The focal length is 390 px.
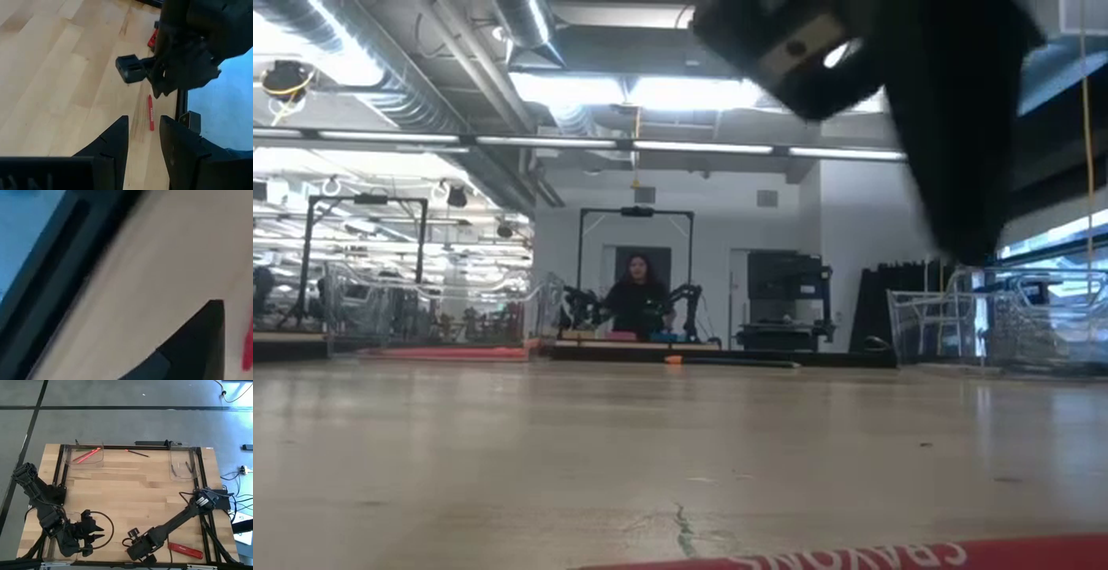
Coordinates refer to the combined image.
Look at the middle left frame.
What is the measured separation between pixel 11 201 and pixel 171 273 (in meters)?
0.072

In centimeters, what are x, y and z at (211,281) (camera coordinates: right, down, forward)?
(3.3, -0.1, 15.2)

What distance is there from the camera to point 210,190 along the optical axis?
5.87 inches

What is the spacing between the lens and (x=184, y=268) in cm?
15.5

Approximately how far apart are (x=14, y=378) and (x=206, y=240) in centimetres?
9.6

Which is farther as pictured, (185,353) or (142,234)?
(142,234)

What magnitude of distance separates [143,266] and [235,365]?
53 millimetres

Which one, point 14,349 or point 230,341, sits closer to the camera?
point 230,341

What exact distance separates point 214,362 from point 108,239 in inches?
3.88

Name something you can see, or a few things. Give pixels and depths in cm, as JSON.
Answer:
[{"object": "dark frame rail", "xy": [37, 300], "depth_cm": 17.0}]

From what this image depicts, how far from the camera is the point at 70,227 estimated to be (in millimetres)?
162

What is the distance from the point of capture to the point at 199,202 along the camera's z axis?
0.151 meters

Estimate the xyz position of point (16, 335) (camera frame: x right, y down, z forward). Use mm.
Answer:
(-42, 20, 173)

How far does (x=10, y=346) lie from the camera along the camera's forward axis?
17.4 cm

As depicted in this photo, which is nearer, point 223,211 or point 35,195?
point 223,211

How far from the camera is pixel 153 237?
0.157 metres

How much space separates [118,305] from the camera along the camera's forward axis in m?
0.164

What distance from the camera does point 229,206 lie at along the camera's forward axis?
0.484 ft
